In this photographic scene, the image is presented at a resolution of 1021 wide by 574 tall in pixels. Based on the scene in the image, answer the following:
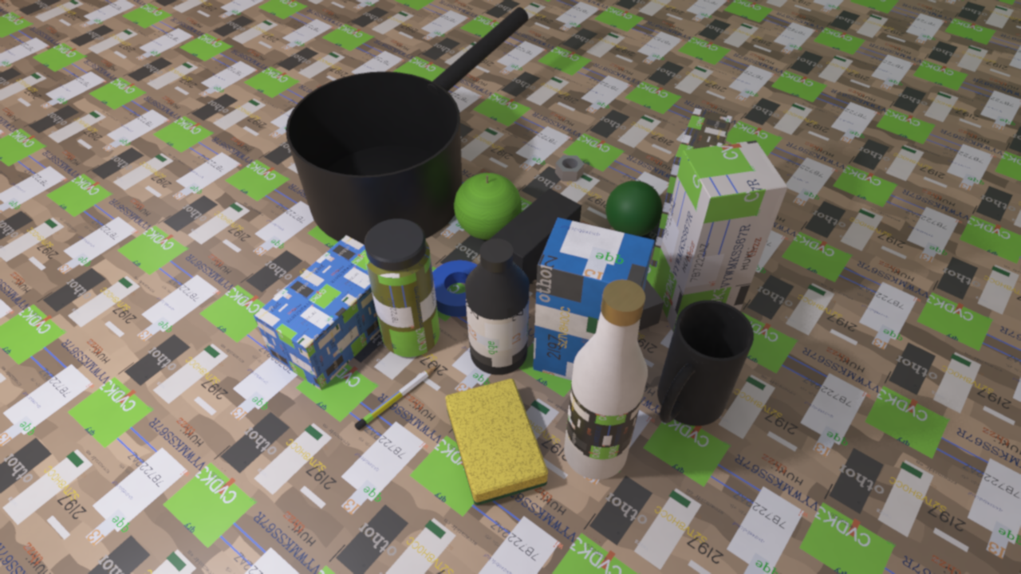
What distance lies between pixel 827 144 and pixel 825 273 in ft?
0.800

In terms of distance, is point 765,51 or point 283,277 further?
point 765,51

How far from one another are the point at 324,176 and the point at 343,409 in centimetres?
25.3

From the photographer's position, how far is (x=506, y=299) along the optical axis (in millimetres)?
666

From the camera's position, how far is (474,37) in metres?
1.170

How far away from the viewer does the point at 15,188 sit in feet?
3.074

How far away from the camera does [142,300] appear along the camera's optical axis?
32.09 inches

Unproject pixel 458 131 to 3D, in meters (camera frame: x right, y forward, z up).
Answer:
(-0.060, 0.831, 0.178)

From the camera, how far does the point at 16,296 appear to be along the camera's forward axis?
2.689 ft

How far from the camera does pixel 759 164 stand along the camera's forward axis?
2.187ft

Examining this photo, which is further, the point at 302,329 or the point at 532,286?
the point at 532,286

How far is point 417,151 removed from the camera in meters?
0.978

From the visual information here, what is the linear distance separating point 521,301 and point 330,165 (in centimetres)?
41.4

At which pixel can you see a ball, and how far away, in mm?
[634, 208], 830 mm

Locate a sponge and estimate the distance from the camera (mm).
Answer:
(495, 442), 672 mm

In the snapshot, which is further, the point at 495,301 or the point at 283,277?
the point at 283,277

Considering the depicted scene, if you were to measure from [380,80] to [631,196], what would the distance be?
0.348m

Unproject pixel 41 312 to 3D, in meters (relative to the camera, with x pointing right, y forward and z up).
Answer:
(-0.519, 0.805, -0.028)

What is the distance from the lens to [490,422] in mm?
686
